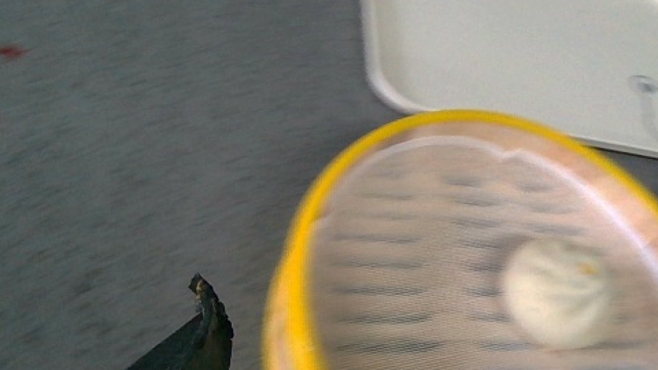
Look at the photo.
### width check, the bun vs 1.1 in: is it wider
Yes

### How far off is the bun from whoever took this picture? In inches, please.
~10.1 in

